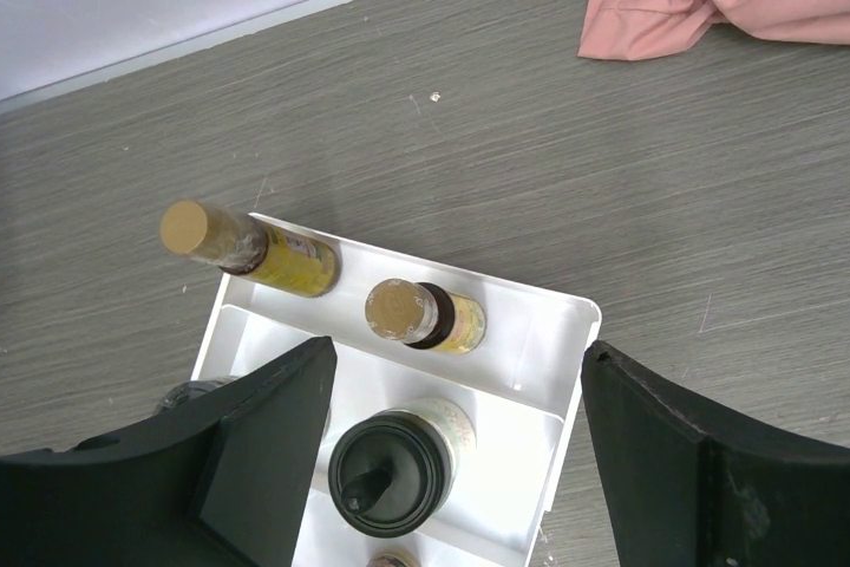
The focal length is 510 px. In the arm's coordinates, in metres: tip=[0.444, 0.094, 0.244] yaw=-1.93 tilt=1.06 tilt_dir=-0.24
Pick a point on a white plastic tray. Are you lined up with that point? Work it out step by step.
White plastic tray: pixel (512, 384)
Spot straight below the gripper: (519, 369)
Gap right in the image ≈ -0.006 m
Gap up in the image ≈ -0.011 m
Image right, in the arm's axes = (cos(yaw), sin(yaw)) = (cos(-1.93), sin(-1.93)) = (-0.352, -0.936)
Image up, in the arm's axes = (-sin(yaw), cos(yaw)) = (0.936, -0.352)
Move = gap right * image right + gap up * image up = -0.006 * (-0.352, -0.936) + (-0.011) * (0.936, -0.352) = (-0.008, 0.009) m
Goal = tip + move = (0.444, 0.094) + (-0.008, 0.009) = (0.436, 0.103) m
Distance to move = sqrt((-0.008)^2 + 0.009^2) = 0.012 m
Lined up (within 0.02 m)? 0.012 < 0.02, so yes
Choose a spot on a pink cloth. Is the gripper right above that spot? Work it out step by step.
Pink cloth: pixel (634, 30)
Spot straight below the gripper: (519, 369)
Gap right in the image ≈ 0.089 m
Gap up in the image ≈ 0.240 m
Image right, in the arm's axes = (cos(yaw), sin(yaw)) = (cos(-1.93), sin(-1.93)) = (-0.352, -0.936)
Image up, in the arm's axes = (-sin(yaw), cos(yaw)) = (0.936, -0.352)
Move = gap right * image right + gap up * image up = 0.089 * (-0.352, -0.936) + 0.240 * (0.936, -0.352) = (0.193, -0.168) m
Goal = tip + move = (0.444, 0.094) + (0.193, -0.168) = (0.637, -0.074) m
Distance to move = sqrt(0.193^2 + (-0.168)^2) = 0.256 m
Lined up (within 0.02 m)? 0.256 >= 0.02, so no
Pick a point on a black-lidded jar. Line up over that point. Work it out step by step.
Black-lidded jar: pixel (398, 455)
Spot straight below the gripper: (519, 369)
Gap right in the image ≈ -0.053 m
Gap up in the image ≈ -0.046 m
Image right, in the arm's axes = (cos(yaw), sin(yaw)) = (cos(-1.93), sin(-1.93)) = (-0.352, -0.936)
Image up, in the arm's axes = (-sin(yaw), cos(yaw)) = (0.936, -0.352)
Move = gap right * image right + gap up * image up = -0.053 * (-0.352, -0.936) + (-0.046) * (0.936, -0.352) = (-0.024, 0.066) m
Goal = tip + move = (0.444, 0.094) + (-0.024, 0.066) = (0.420, 0.160) m
Distance to move = sqrt((-0.024)^2 + 0.066^2) = 0.070 m
Lined up already (within 0.02 m)? 0.070 >= 0.02, so no
